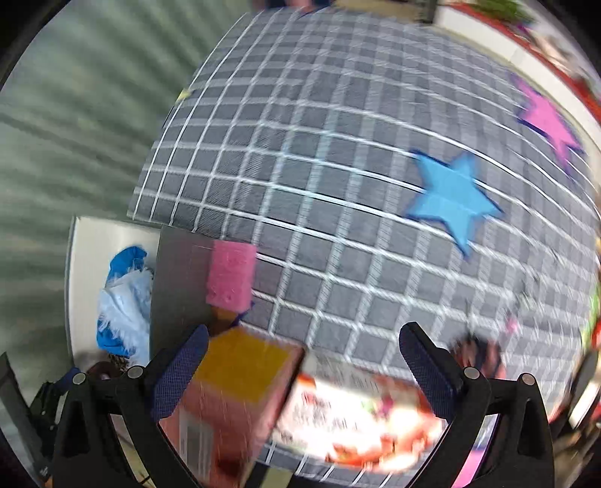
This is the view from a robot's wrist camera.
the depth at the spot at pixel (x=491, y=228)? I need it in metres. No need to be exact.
0.20

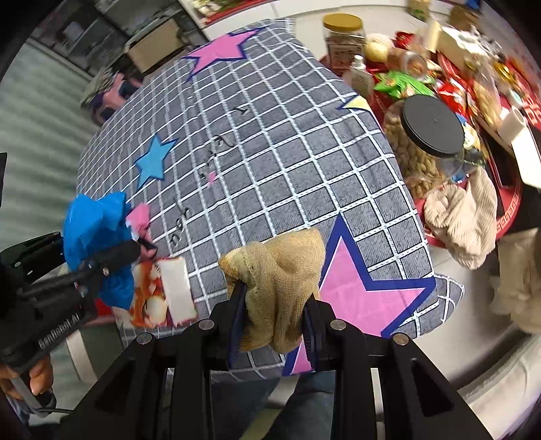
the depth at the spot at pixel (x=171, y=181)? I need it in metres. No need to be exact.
0.33

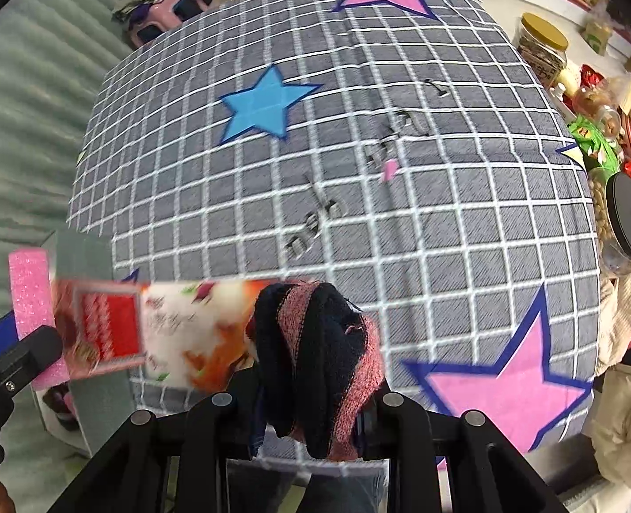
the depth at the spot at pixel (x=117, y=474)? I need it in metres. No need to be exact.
0.04

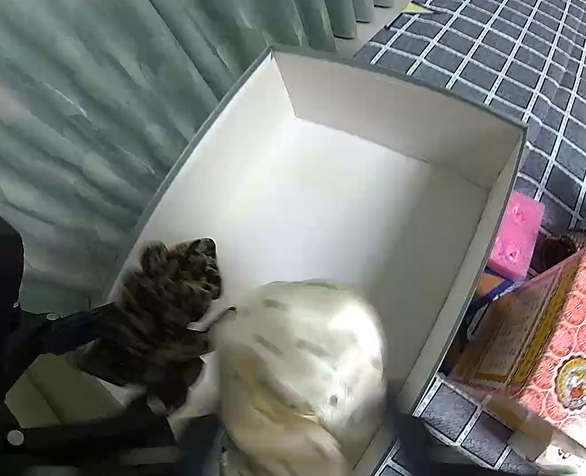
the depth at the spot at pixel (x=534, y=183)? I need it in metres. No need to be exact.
0.27

